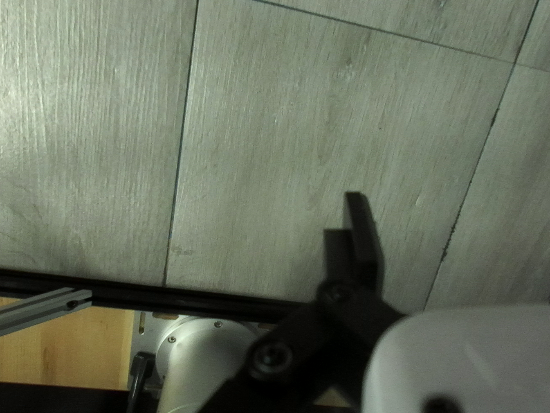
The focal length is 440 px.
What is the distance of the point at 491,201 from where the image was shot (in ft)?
1.558

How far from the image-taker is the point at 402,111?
1.412 feet

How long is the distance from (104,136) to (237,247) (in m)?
0.172

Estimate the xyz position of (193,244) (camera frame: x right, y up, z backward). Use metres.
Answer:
(-0.086, -0.040, -0.479)

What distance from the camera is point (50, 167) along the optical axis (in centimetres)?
43.9

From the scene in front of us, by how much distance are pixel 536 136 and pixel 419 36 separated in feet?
0.563

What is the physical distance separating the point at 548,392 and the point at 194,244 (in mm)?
434

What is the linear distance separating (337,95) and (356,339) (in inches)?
14.04

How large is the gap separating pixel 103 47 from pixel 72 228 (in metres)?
0.184

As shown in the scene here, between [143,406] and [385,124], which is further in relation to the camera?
[143,406]

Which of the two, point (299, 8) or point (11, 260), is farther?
point (11, 260)

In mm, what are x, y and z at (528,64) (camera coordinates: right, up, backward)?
(251, 141, -416)

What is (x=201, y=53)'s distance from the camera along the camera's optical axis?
40.3 centimetres

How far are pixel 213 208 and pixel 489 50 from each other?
315mm

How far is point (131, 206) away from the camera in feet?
1.504

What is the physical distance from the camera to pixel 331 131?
43.6cm

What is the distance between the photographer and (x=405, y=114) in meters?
0.432

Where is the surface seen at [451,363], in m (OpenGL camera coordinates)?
(0.029, -0.026, -0.071)

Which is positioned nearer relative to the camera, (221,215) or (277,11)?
(277,11)

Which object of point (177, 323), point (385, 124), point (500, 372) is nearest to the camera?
point (500, 372)

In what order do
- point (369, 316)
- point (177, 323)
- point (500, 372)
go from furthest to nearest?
point (177, 323) → point (369, 316) → point (500, 372)

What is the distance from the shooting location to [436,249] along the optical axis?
496 millimetres

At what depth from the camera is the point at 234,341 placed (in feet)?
1.590
